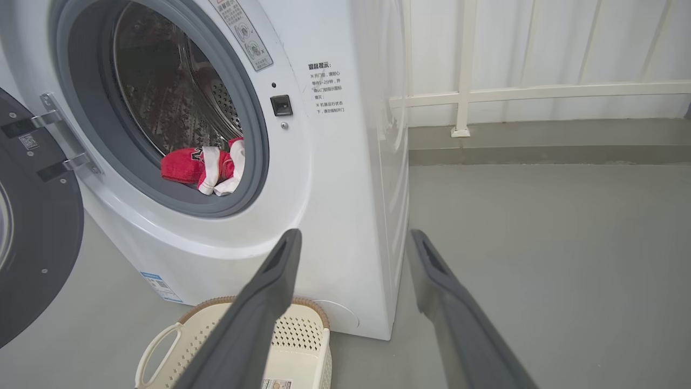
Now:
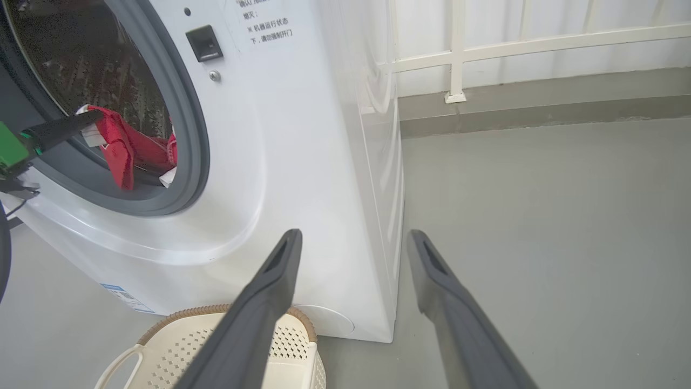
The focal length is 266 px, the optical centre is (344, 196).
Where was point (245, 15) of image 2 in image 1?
[316, 96]
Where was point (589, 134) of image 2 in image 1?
[579, 174]
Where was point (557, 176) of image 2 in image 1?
[547, 211]
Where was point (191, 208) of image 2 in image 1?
[242, 213]
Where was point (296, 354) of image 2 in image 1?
[312, 346]
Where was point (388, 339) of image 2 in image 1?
[387, 337]
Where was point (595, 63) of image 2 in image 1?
[591, 110]
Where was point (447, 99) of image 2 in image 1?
[452, 133]
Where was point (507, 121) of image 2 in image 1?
[506, 157]
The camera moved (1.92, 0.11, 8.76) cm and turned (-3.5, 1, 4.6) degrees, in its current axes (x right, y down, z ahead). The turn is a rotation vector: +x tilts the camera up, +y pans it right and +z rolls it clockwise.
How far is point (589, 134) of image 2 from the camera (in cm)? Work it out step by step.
Match in image 1: (579, 174)
Lens distortion: too large to triangulate
Estimated depth ≈ 72.9 cm
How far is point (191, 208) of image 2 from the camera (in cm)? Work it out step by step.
Match in image 1: (242, 213)
Lens distortion: small
With the camera's turn undone = (242, 213) rotated by (3.5, -1, -4.6) degrees = (238, 205)
Shift in x = 238 − 191 = 47 px
Pixels from centre = 238 − 344 = -106 px
Depth = (focal length × move right − pixels from centre × move ahead) / shift = (266 × 1.92 − (-106) × 8.76) / 47 = (510.72 − (-928.56)) / 47 = 1439.28 / 47 = 30.6 cm
